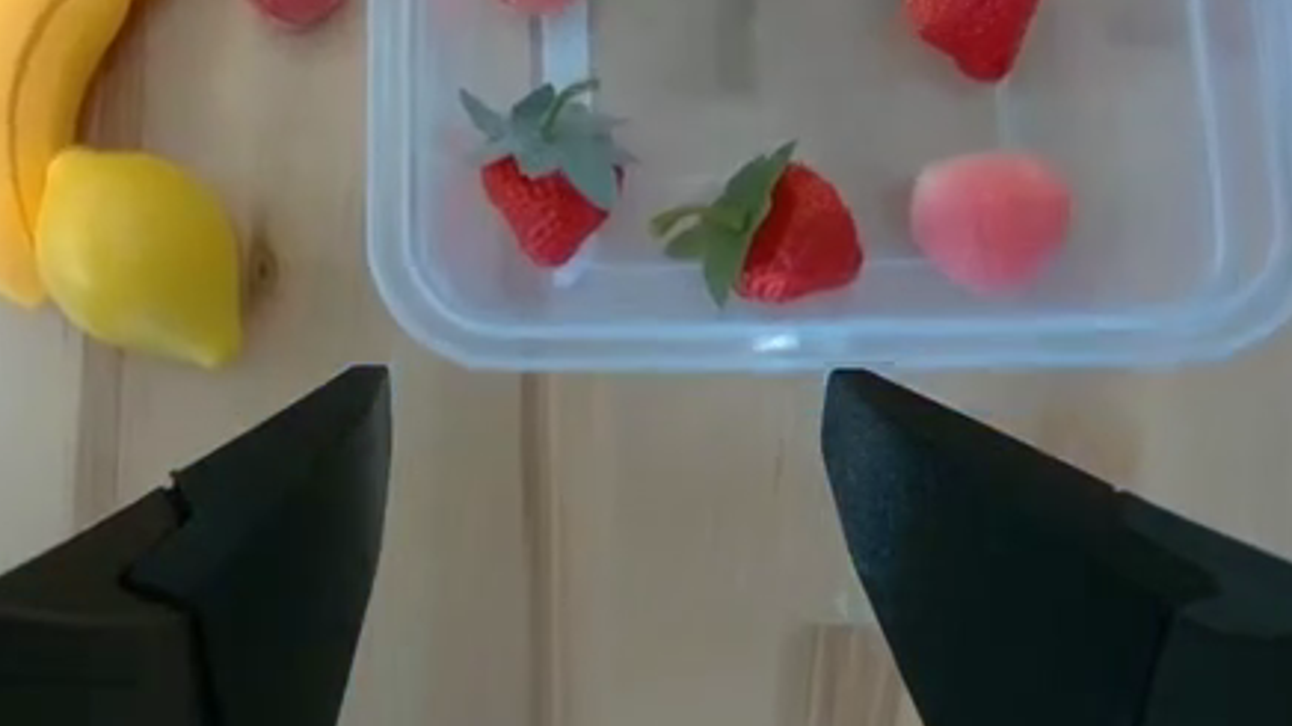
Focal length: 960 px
Measured across, the lemon at 137,253 comes to 0.046 m.
The lemon at 137,253 lies at roughly 0.219 m from the camera.
Seen from the camera, the yellow banana at 13,99 lies at a depth of 0.233 m.
